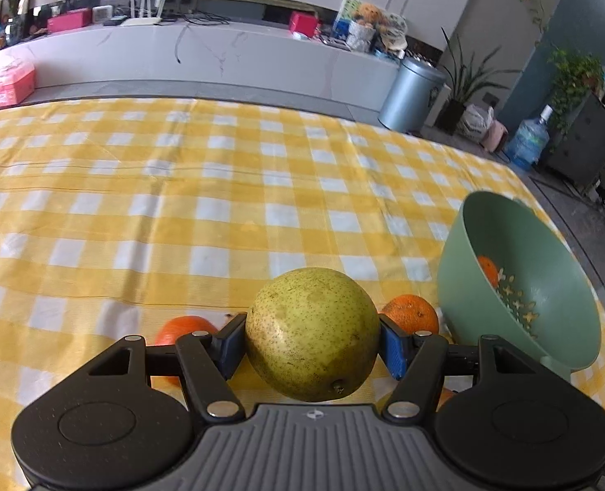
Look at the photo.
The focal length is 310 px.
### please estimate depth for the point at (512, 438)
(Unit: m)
~0.042m.

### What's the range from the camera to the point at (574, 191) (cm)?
~225.0cm.

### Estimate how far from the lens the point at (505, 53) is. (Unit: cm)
~151.8cm.

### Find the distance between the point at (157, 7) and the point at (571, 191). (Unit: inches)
~147.4in.

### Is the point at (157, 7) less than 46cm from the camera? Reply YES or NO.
NO.

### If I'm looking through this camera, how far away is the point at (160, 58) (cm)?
~117.6cm.

